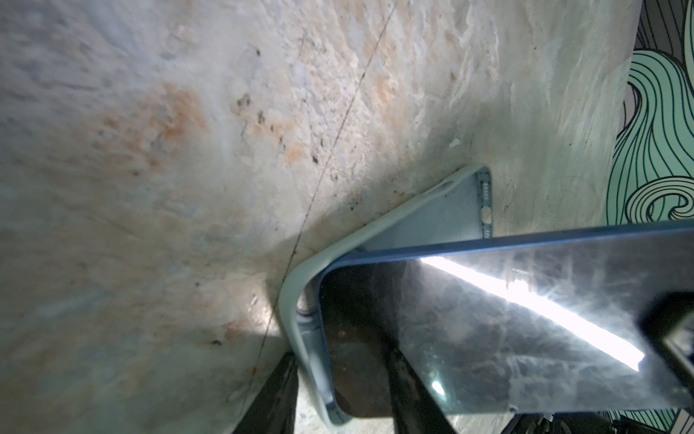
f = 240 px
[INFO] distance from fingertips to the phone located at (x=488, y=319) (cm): 5.7
